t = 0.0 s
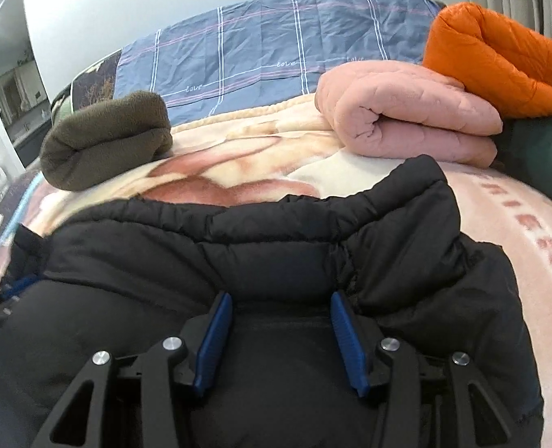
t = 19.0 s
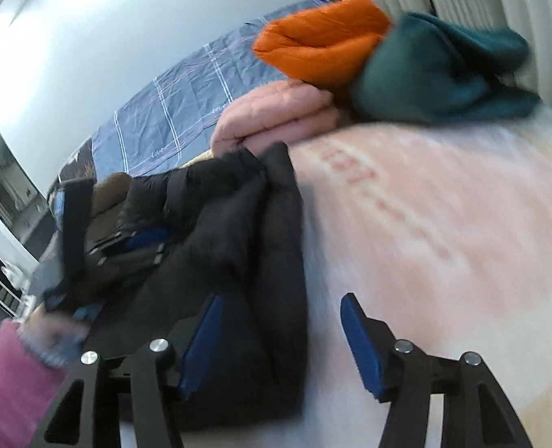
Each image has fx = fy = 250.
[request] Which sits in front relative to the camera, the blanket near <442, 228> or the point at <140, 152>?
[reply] the blanket near <442, 228>
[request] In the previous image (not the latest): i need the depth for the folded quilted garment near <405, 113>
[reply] 0.219 m
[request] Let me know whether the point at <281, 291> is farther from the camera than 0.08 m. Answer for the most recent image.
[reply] yes
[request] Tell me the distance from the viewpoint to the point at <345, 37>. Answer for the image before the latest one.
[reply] 0.722 m
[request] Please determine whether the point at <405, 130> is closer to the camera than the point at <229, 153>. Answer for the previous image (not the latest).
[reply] yes
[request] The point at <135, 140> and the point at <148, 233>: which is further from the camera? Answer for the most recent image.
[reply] the point at <135, 140>
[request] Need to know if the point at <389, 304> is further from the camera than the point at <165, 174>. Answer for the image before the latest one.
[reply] no
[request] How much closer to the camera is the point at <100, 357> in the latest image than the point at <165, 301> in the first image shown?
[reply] 0.051 m
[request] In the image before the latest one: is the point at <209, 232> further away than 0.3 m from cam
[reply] no
